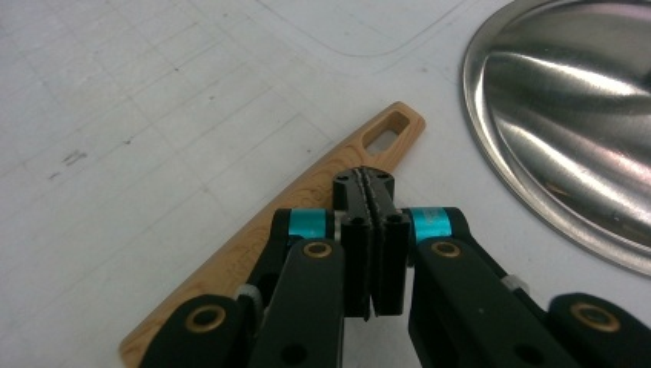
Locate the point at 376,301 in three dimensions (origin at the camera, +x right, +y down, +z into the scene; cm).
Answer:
(1.2, 2.7, 7.6)

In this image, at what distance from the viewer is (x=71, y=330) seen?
0.103 m

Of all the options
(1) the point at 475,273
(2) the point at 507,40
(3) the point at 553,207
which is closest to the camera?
(1) the point at 475,273

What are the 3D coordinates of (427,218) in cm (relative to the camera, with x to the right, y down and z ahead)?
(2.4, 0.8, 7.8)

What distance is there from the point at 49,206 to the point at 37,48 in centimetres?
9.0

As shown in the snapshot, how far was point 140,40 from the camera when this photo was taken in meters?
0.159

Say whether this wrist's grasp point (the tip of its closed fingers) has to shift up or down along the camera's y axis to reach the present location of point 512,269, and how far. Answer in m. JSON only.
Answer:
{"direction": "down", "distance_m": 0.021}

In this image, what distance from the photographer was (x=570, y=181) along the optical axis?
117 mm

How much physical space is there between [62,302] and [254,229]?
0.236 ft

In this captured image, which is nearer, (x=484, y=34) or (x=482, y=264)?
(x=482, y=264)

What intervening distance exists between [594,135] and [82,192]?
0.191 metres

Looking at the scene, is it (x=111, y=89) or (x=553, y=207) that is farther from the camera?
(x=111, y=89)

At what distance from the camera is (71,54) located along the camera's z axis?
0.514ft

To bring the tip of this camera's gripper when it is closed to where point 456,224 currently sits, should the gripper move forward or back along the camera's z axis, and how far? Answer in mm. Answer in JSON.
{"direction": "back", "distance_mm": 35}

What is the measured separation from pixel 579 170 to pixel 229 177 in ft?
0.415

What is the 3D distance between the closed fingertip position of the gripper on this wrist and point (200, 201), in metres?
0.055

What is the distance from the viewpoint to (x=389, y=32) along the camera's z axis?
0.512ft

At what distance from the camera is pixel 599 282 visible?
0.104 meters

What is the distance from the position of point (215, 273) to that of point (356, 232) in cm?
4.2

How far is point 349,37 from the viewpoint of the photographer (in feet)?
0.510

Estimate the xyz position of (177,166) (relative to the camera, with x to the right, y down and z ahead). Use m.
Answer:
(-0.057, -0.007, 0.128)

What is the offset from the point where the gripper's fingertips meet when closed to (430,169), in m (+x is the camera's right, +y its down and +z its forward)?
(0.030, -0.012, 0.012)

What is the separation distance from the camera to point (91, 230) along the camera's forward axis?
118mm

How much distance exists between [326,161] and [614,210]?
9.9 centimetres

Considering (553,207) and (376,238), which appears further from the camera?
(553,207)

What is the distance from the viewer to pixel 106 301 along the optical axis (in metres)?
0.107

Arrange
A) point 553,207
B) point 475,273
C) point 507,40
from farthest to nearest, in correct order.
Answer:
point 507,40 > point 553,207 > point 475,273
